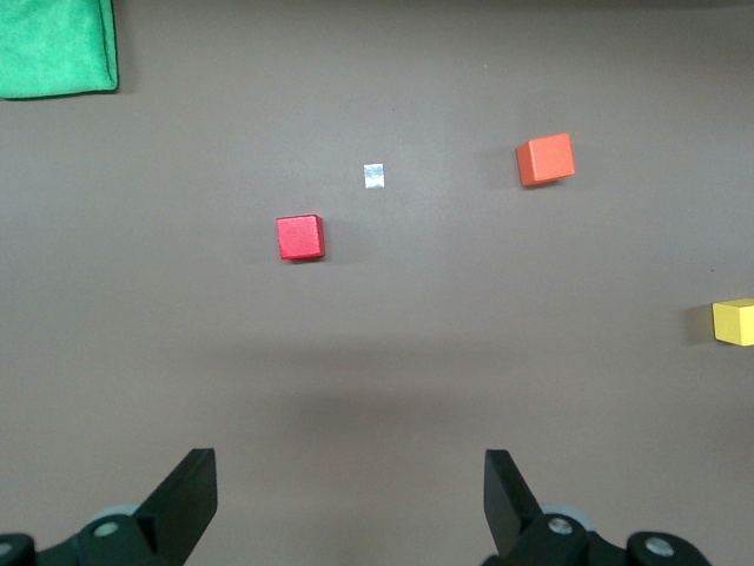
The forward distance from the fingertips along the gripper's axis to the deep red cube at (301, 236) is 39cm.
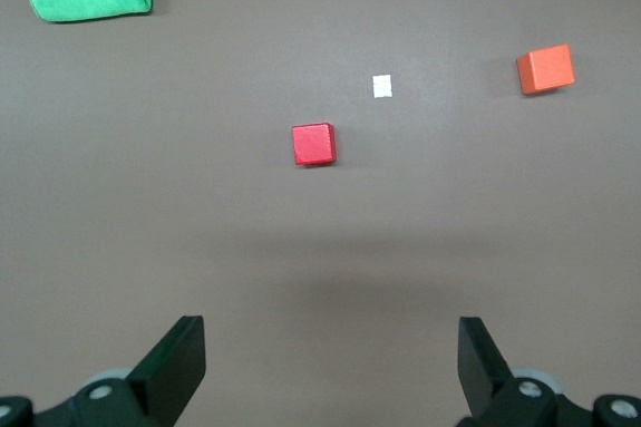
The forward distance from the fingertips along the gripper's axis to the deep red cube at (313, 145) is 39cm.
